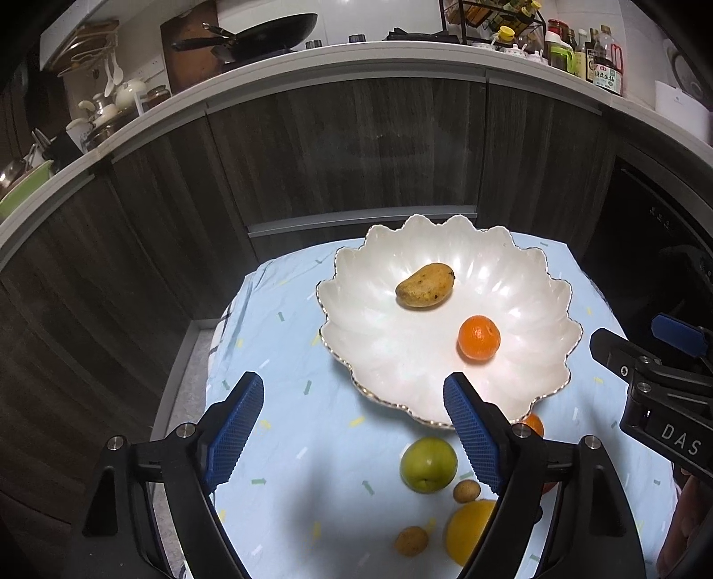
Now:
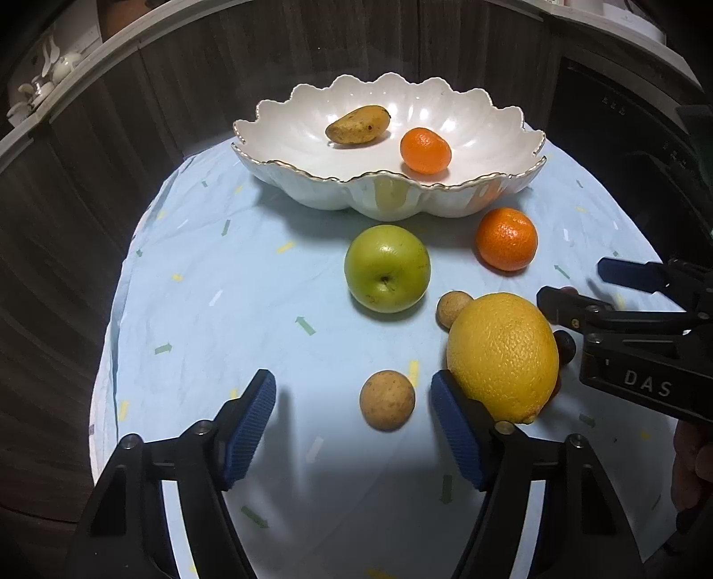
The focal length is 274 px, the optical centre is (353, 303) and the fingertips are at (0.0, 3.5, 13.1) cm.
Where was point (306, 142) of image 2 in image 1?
[377, 297]
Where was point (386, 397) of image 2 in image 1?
[411, 544]
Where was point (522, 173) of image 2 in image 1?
[555, 391]
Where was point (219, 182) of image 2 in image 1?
[295, 321]
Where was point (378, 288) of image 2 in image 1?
[420, 482]
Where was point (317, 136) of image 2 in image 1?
[387, 290]
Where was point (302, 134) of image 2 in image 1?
[375, 288]
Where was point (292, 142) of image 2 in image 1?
[365, 298]
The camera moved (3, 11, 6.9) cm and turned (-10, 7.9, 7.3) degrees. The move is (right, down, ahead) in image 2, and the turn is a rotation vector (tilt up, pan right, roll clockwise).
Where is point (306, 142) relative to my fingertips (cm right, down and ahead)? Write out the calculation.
In image 1: (377, 297)
Lens distortion: too large to triangulate
Depth by eye ≈ 26.1 cm
Right of the camera ≈ -5.2 cm
Down from the camera ≈ -17.6 cm
Offset = (right, down, depth) - fingertips = (-5.2, -17.6, 26.1) - (0.0, 3.5, 13.1) = (-5.2, -21.1, 13.0) cm
Would closing now pinch that exact spot? no
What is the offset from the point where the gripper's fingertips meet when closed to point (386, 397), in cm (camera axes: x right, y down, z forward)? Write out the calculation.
In image 1: (411, 544)
Lens distortion: too large to triangulate
Depth by eye ≈ 11.2 cm
Right of the camera ≈ 1.4 cm
Down from the camera ≈ 4.1 cm
Offset = (right, down, depth) - fingertips = (1.4, 4.1, 11.2) - (0.0, 3.5, 13.1) = (1.4, 0.6, -1.9) cm
Would closing now pinch that exact spot? yes
